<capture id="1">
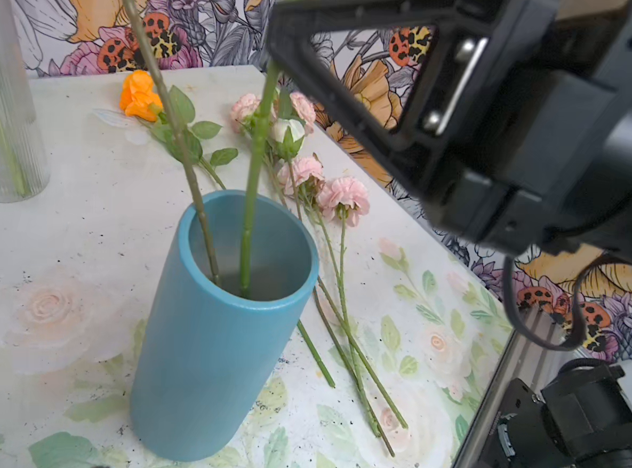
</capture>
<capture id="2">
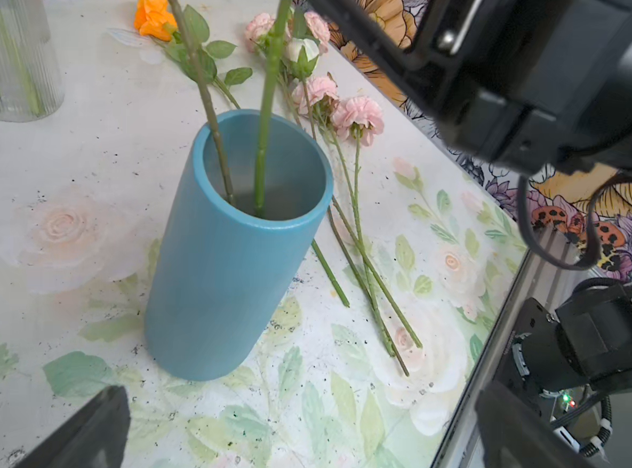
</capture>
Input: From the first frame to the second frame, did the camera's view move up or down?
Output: Down
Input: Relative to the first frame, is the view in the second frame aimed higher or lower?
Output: Lower
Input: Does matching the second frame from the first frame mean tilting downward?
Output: Yes
